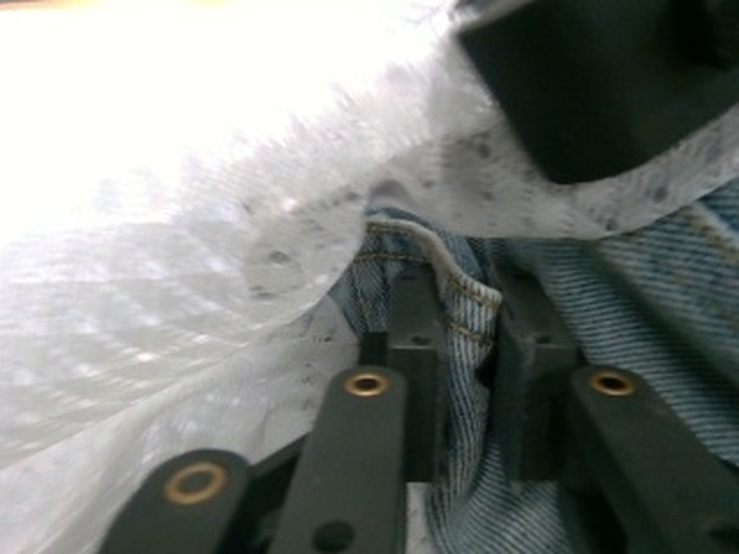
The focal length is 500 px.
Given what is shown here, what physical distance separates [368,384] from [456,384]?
25 millimetres

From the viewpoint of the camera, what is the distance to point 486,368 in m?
0.092

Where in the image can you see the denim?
[728,301]

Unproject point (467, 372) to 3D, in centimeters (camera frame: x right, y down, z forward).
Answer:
(1.8, 1.8, 9.2)

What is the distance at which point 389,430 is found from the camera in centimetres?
6.4

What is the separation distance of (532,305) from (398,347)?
2.7 centimetres

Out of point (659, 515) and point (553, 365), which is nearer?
point (659, 515)

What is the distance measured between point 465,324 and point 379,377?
0.085ft

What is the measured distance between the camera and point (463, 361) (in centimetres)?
9.2

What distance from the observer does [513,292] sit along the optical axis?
9.1 cm

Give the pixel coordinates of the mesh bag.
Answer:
(151, 301)

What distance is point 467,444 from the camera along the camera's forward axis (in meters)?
0.091

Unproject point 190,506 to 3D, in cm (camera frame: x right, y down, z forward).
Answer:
(-1.9, 2.4, 5.4)

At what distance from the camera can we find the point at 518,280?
94 millimetres

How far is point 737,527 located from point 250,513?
0.051 m

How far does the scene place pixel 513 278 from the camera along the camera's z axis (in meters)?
0.094

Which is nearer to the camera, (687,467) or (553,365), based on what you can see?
(687,467)

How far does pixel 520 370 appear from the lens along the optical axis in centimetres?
8.0
